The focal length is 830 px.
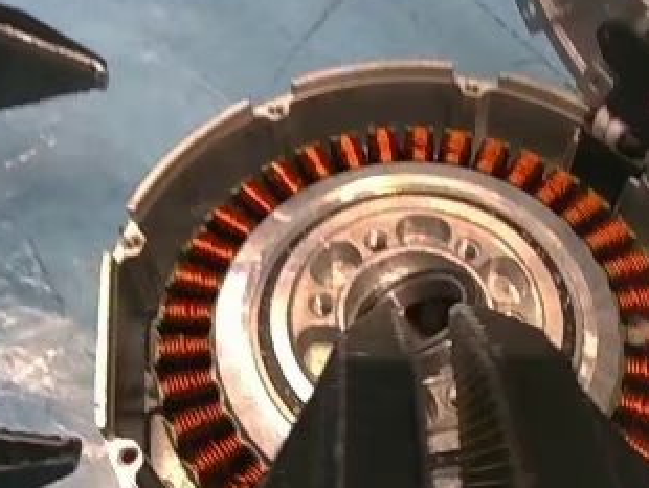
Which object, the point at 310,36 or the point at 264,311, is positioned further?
the point at 310,36

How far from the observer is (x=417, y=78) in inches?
5.69

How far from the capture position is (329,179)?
5.58 inches

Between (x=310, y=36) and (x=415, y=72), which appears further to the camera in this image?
(x=310, y=36)

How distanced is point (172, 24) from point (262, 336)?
0.110 meters

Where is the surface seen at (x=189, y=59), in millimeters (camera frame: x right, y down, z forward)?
(-33, -45, 202)

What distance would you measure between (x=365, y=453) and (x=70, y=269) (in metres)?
0.119

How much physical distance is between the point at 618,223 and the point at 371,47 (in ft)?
0.290

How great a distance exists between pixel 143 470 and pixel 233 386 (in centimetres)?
1.8

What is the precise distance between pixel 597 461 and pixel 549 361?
15 millimetres

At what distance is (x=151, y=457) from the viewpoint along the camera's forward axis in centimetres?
12.2

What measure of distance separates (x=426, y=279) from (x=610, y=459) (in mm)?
63

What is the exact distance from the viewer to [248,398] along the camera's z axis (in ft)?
0.405

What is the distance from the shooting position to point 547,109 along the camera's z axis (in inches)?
5.63

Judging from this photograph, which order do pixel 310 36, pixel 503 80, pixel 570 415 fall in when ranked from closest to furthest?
pixel 570 415
pixel 503 80
pixel 310 36

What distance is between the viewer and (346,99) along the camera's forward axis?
147 mm

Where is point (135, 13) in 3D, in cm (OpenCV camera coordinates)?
(-4.8, -5.9, 21.1)

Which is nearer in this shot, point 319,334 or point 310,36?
point 319,334

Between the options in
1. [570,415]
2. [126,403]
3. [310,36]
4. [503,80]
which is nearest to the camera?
[570,415]

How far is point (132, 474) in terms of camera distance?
11.3 cm

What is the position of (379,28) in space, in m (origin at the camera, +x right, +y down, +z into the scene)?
(0.014, -0.054, 0.205)

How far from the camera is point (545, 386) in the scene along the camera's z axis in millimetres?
78

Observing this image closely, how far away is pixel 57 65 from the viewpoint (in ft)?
0.483
